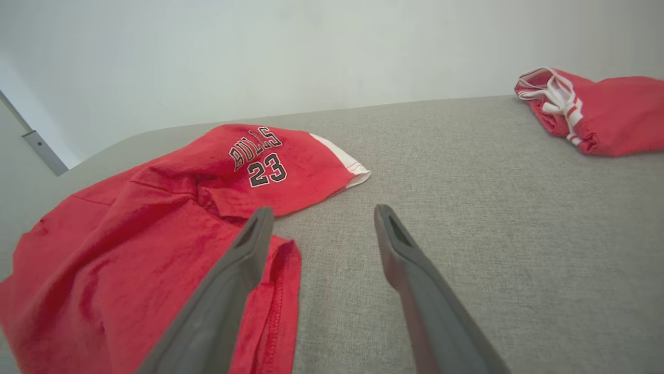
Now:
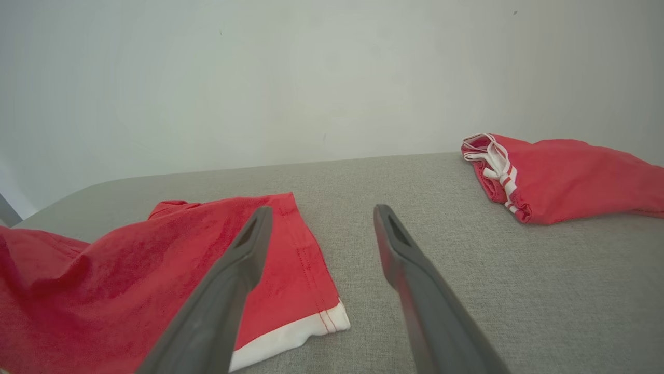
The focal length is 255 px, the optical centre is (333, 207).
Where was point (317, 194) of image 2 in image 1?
[360, 131]
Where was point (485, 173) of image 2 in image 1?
[545, 108]
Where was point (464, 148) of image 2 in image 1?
[518, 87]
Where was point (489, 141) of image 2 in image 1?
[551, 76]
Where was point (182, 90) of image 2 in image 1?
[216, 35]
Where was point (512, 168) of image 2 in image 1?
[577, 99]
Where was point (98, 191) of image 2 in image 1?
[144, 135]
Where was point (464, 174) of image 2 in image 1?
[519, 112]
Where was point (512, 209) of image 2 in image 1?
[575, 141]
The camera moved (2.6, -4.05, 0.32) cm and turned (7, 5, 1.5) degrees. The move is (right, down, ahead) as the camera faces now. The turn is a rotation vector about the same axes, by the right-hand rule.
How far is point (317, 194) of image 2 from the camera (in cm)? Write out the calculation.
In image 1: (360, 131)
Lens distortion: small
Without the rotation = (360, 131) rotated by (-7, -5, -1.5) degrees = (336, 164)
Disparity in y = 164 − 194 = -30 px
Pixels from centre = 164 − 207 = -43 px
Depth = (focal length × move down − pixels from centre × move ahead) / disparity = (255 × (-4.05) − (-43) × 0.32) / (-30) = (-1032.75 − (-13.76)) / (-30) = -1018.99 / (-30) = 34.0 cm
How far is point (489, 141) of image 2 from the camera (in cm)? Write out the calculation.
In image 1: (551, 76)
Lens distortion: too large to triangulate
Depth by eye ≈ 34.7 cm
